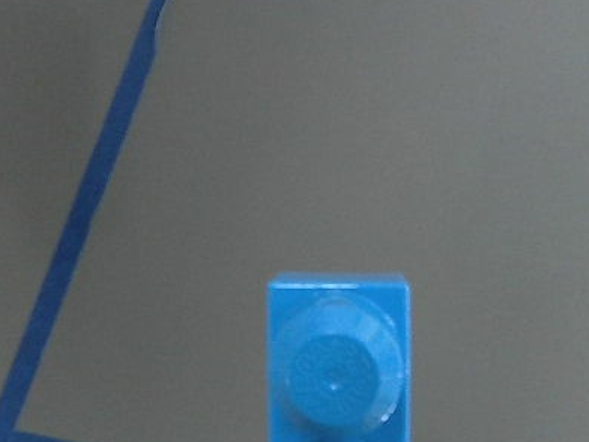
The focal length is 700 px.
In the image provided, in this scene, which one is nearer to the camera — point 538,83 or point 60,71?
point 60,71

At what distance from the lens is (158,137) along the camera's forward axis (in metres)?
0.298

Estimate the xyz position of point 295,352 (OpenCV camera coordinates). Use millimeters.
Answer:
(0, 25, 134)

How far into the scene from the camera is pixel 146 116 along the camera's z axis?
295 mm

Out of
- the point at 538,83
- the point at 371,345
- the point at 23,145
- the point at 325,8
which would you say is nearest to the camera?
the point at 371,345

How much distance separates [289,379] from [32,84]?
0.198 m

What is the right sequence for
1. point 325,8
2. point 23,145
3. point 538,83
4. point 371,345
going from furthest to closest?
1. point 538,83
2. point 325,8
3. point 23,145
4. point 371,345

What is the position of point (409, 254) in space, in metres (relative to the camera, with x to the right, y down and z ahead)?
(0.057, 0.017, 0.348)

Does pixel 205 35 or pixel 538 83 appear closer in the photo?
pixel 205 35

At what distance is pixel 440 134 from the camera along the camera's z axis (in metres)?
0.345

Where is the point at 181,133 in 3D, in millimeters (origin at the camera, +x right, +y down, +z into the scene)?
(-49, -38, 301)

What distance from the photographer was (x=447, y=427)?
37.1 centimetres

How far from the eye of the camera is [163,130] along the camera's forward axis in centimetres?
29.8

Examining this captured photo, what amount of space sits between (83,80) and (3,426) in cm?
14.7

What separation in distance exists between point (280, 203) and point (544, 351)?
0.175m

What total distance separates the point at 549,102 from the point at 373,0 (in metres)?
0.112

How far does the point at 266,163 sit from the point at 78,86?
87mm

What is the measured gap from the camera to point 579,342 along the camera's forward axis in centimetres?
39.2

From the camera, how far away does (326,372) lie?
0.133 meters

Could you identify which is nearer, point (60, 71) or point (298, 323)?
point (298, 323)

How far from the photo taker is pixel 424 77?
1.108 feet

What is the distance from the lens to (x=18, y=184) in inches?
11.08

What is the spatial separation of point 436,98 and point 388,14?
4.7cm
